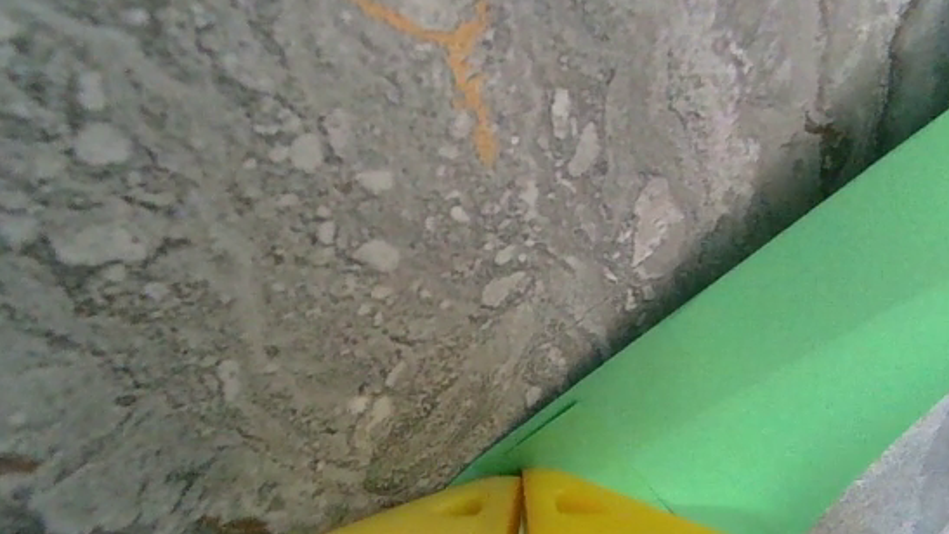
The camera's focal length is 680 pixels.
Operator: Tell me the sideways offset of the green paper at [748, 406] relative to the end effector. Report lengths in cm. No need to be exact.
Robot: right by 4 centimeters
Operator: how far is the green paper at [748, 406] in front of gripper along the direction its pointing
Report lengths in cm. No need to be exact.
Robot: 2 centimeters
